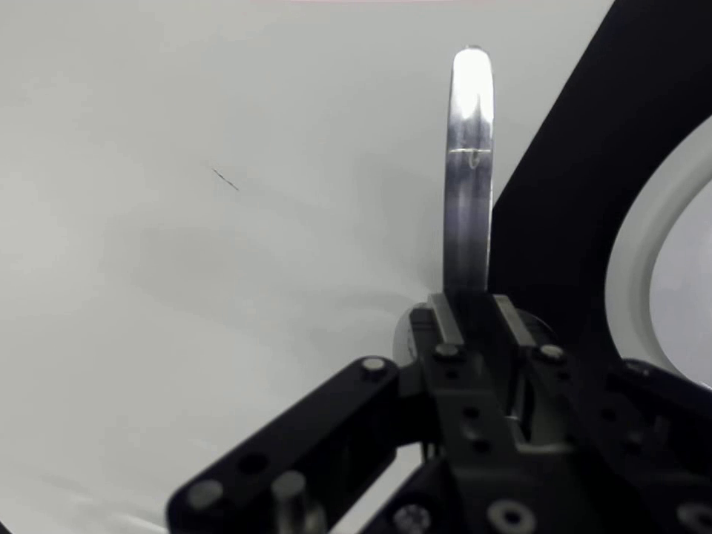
Query: Which one is less deep in the scene, the spot at 165,241 or the silver knife at 467,215? Reply in plain English.
Result: Pretty sure it's the silver knife at 467,215.
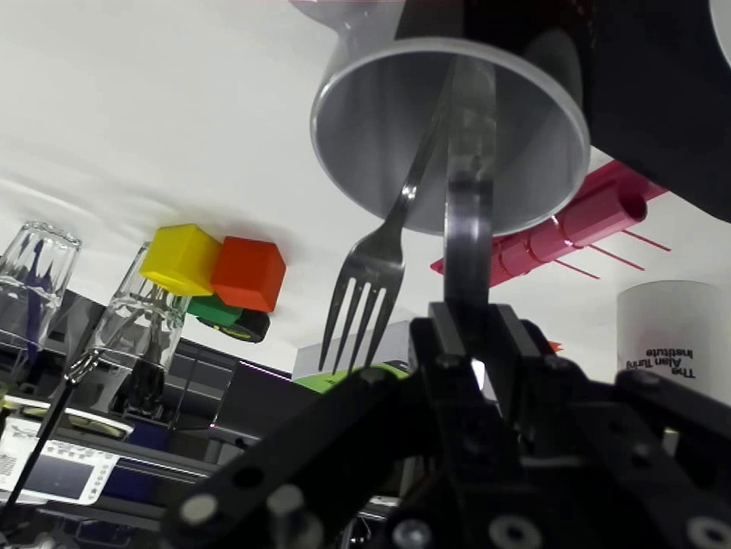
Query: Which one is less deep in the scene, the silver knife at 470,219 or the fork at 381,256? Reply in plain English.
Result: Pretty sure it's the silver knife.
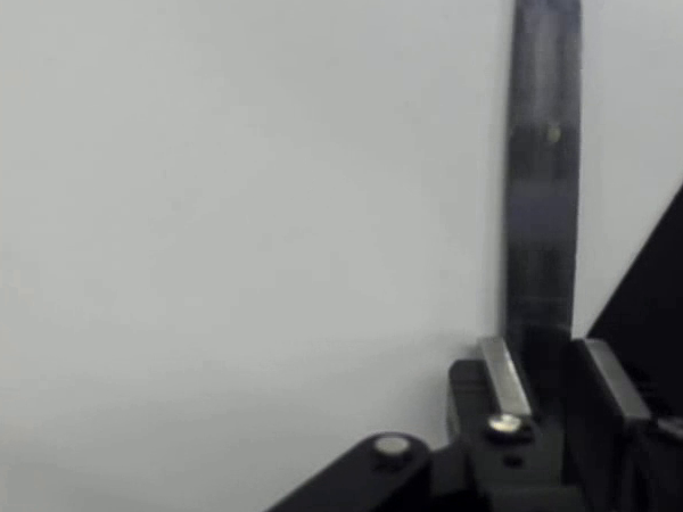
Query: Which one is less deep in the scene, the table at 129,171 or the spot at 644,437? Reply in plain English.
Result: Pretty sure it's the spot at 644,437.
